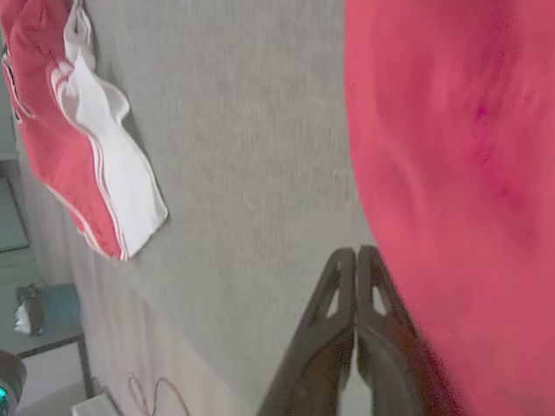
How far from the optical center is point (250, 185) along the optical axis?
0.658 feet

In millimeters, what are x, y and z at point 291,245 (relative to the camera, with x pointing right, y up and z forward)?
(6, -16, 183)

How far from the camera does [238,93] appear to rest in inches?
7.50

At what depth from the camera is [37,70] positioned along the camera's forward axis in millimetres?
339

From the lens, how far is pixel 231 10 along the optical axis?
7.11 inches

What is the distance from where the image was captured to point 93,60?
319mm

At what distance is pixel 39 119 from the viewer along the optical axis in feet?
1.171

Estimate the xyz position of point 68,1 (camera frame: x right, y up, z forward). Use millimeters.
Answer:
(-145, 146, 334)

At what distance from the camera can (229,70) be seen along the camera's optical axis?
0.191m

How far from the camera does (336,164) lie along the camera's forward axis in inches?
5.89

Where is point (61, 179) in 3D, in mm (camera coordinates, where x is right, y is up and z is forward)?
(-173, 23, 384)

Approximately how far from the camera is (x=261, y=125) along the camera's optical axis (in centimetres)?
18.2
